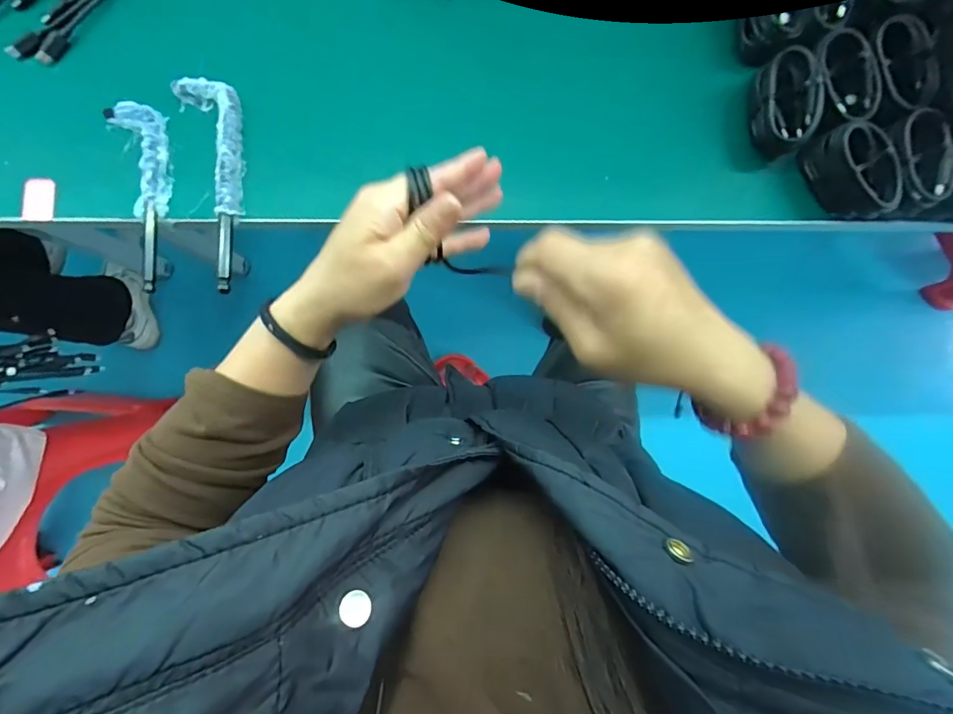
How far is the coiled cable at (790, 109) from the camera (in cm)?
35.8
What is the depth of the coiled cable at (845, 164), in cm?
35.6
